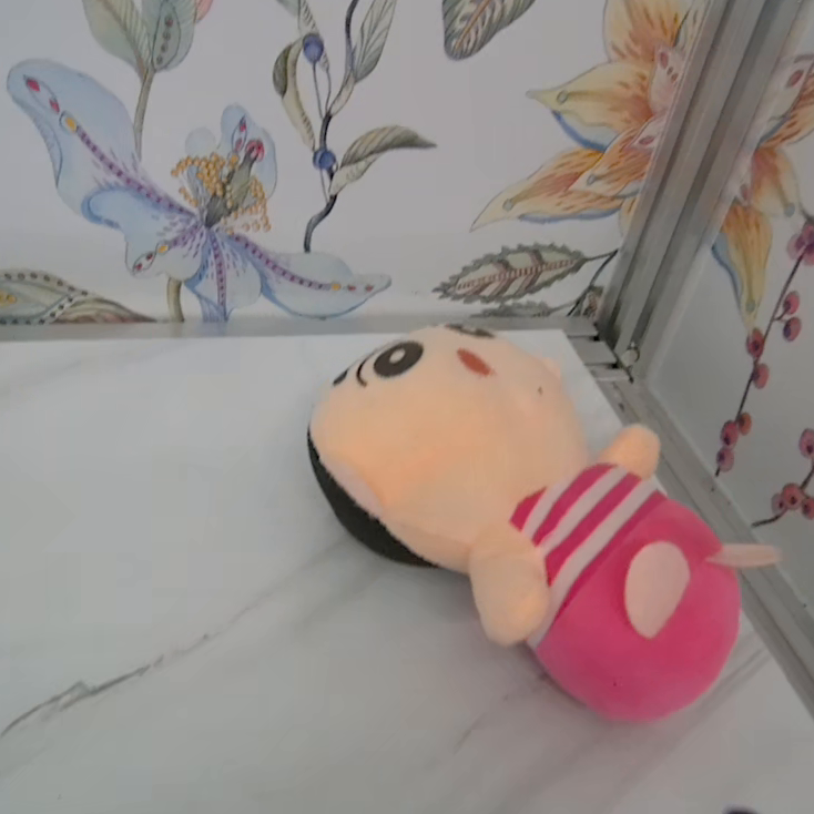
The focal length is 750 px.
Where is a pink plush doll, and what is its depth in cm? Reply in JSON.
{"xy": [457, 469], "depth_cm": 27.5}
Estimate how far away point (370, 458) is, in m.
0.28
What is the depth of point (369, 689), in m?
0.29
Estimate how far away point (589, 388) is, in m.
0.44
